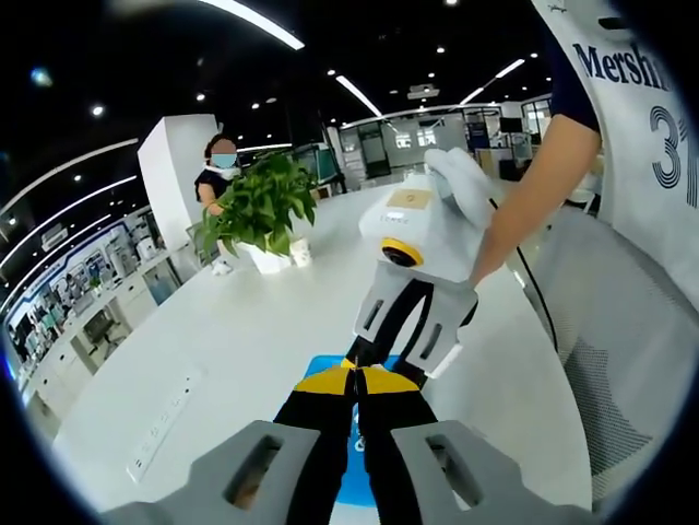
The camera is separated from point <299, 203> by 583 millimeters.
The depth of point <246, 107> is 3033 millimeters.
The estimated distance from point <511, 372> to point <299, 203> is 581 millimeters.
